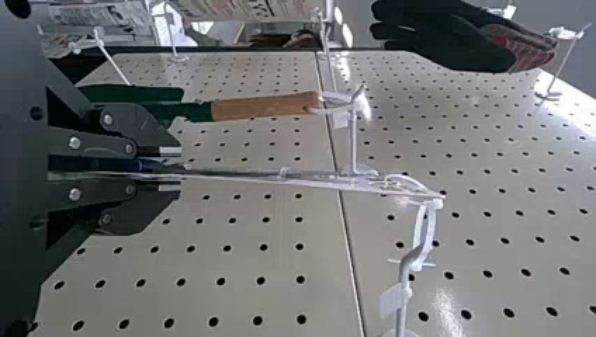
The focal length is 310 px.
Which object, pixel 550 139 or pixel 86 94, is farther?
pixel 550 139

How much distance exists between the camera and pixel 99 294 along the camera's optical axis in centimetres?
21.4

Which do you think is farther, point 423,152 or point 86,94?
point 423,152

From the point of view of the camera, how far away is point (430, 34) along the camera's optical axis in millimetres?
373

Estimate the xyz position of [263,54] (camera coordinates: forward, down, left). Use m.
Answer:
(0.608, -0.226, 0.078)

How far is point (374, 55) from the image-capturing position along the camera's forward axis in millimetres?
604

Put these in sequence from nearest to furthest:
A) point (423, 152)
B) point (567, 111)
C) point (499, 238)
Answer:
point (499, 238) → point (423, 152) → point (567, 111)

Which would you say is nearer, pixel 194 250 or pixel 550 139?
pixel 194 250

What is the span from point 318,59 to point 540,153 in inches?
15.41

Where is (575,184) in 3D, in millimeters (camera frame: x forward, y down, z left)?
(300, 17, -270)

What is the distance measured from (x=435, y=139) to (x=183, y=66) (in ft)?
1.466

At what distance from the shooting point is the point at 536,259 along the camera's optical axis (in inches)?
9.22

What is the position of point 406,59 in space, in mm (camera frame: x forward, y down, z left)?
(582, -206, -199)

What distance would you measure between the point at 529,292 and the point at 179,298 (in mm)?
245

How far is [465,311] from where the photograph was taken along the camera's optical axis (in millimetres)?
204

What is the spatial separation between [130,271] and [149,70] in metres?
0.423

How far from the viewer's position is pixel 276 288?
0.218 meters

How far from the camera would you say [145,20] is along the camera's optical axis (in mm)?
538

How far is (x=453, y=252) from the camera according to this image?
240 mm

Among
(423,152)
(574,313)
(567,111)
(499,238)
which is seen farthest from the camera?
(567,111)

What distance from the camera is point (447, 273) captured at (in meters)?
0.227

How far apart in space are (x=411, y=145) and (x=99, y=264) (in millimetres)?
324

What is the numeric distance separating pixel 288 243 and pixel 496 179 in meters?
0.221
